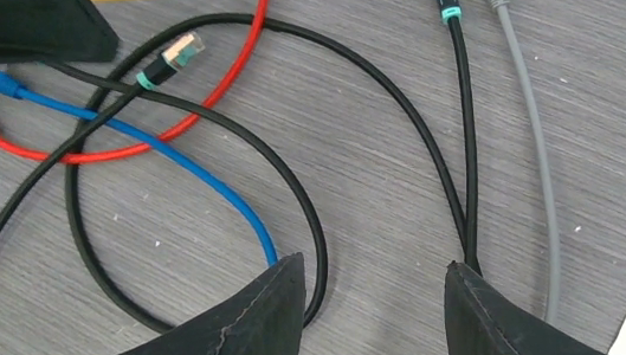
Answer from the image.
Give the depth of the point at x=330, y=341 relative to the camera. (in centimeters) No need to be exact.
about 28 cm
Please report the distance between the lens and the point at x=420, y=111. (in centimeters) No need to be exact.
about 31 cm
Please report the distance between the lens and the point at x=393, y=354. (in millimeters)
about 274 mm
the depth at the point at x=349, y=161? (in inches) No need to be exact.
about 12 in
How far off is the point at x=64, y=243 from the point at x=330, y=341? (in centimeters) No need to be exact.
about 18 cm
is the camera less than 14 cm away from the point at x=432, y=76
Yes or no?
no
